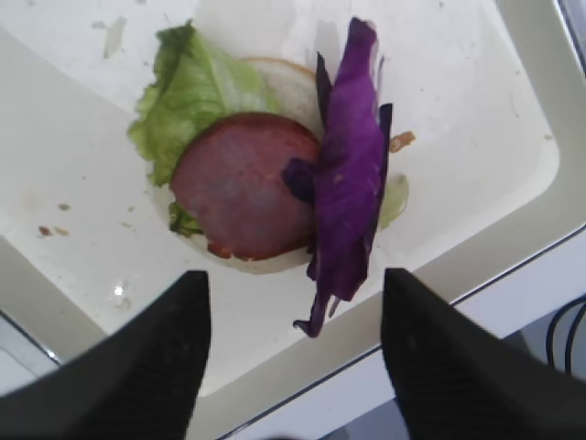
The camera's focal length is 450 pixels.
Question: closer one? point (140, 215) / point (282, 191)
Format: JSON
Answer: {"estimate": "point (282, 191)"}

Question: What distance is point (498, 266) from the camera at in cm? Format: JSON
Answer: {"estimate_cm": 20.7}

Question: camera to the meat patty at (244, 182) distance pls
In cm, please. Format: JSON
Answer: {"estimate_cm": 16.5}

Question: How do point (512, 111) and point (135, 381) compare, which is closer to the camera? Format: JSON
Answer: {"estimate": "point (135, 381)"}

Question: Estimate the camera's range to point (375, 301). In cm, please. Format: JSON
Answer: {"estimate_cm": 23.1}

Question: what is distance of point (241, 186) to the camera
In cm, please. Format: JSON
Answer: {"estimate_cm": 16.6}

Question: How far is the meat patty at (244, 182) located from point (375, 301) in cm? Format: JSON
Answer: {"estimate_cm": 10.7}

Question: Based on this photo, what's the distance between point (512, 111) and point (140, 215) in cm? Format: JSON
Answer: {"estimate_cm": 17.3}

